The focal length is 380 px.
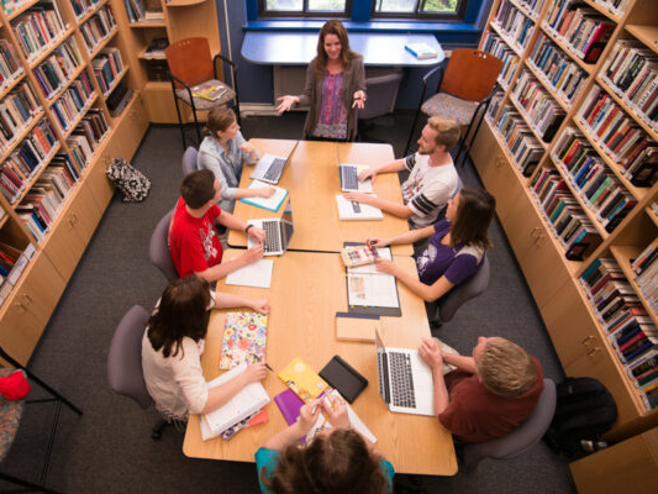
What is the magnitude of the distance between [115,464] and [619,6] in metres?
4.07

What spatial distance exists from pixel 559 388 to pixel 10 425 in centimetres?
293

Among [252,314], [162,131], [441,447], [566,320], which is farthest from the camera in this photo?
[162,131]

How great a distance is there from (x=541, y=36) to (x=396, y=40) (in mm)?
1512

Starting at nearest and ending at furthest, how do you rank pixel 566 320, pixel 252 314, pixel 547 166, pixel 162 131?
1. pixel 252 314
2. pixel 566 320
3. pixel 547 166
4. pixel 162 131

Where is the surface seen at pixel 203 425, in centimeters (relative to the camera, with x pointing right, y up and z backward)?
(-50, -70, -147)

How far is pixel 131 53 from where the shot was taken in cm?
390

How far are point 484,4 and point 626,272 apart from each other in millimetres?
3567

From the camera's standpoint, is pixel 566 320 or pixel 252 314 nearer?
pixel 252 314

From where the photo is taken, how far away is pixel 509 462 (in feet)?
7.29

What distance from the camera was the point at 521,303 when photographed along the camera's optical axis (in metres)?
3.06

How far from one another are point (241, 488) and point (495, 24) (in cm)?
472

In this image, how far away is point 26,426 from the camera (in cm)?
217

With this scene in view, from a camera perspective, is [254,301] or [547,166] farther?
[547,166]

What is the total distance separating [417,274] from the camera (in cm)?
212

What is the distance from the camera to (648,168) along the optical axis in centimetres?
219

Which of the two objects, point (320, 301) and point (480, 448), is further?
point (320, 301)

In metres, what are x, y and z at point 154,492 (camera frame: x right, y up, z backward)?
(-0.93, -1.31, -1.99)

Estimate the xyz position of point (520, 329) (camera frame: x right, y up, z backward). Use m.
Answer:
(1.42, -0.61, -2.88)

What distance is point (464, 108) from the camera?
12.8ft

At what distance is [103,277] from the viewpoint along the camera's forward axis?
2.96 meters

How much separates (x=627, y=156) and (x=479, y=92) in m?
1.86

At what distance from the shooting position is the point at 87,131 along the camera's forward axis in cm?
324
